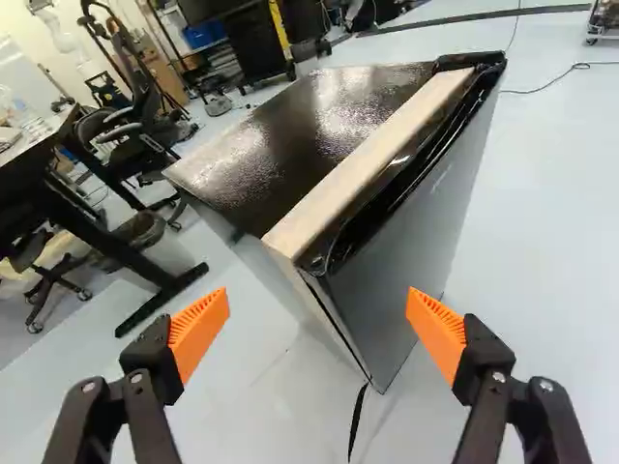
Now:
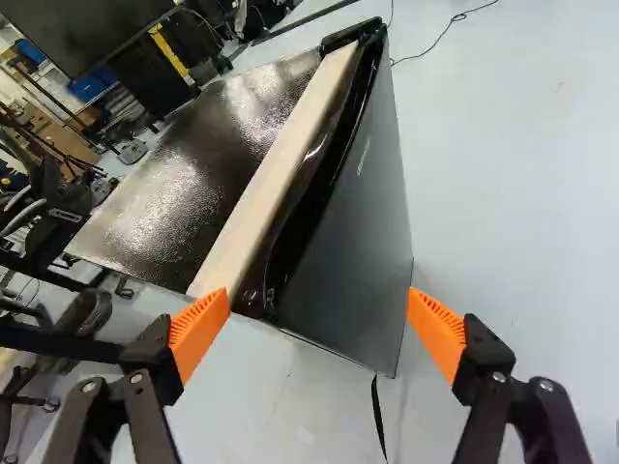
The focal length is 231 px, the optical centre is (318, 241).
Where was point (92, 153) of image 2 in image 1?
[184, 95]
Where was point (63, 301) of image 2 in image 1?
[124, 213]
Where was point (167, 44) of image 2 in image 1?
[280, 16]
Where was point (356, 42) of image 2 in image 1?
[472, 68]
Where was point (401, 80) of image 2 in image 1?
[497, 112]
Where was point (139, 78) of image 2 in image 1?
[246, 41]
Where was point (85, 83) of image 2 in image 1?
[198, 32]
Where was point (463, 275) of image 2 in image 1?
[490, 327]
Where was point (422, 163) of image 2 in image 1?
[488, 202]
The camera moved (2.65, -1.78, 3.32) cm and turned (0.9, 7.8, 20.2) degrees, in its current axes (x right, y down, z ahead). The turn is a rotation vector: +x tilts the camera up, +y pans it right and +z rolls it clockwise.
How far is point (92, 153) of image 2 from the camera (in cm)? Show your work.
Match in image 1: (184, 95)
Lens distortion: too large to triangulate
Depth ≈ 379.5 cm
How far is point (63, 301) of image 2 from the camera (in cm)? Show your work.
Match in image 1: (124, 213)
Lens distortion: too large to triangulate
Depth ≈ 187.7 cm
